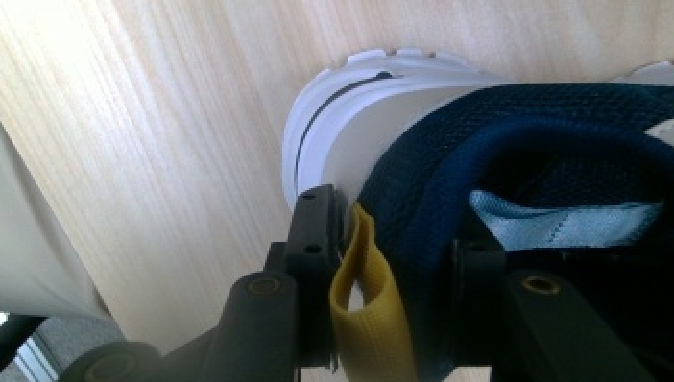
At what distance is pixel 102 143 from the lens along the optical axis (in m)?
0.18

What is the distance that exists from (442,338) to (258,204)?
11.8cm

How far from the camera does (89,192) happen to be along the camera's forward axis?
183 mm

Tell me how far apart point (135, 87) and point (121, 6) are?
0.098 feet

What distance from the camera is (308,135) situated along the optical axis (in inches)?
6.02

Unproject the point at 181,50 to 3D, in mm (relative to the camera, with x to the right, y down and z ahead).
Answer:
(-61, -55, 163)

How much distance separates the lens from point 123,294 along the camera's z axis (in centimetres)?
19.9

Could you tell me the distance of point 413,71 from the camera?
14.2 centimetres

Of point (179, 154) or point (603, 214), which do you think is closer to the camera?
point (603, 214)

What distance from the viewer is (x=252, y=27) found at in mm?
160

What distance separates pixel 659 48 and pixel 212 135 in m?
0.17

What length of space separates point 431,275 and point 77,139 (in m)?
0.17

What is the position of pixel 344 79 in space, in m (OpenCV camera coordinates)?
(0.003, -0.040, 0.150)

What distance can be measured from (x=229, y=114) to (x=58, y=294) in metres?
0.20

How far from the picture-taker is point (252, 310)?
66mm

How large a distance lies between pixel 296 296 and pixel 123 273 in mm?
158

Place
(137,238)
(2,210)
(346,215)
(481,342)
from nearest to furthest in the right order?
(481,342) < (346,215) < (137,238) < (2,210)

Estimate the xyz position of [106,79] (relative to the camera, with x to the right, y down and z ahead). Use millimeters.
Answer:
(-93, -45, 168)

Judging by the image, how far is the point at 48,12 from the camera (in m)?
0.16

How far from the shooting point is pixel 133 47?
0.16 metres

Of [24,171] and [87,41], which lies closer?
[87,41]

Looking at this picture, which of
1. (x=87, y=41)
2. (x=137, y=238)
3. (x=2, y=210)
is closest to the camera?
(x=87, y=41)
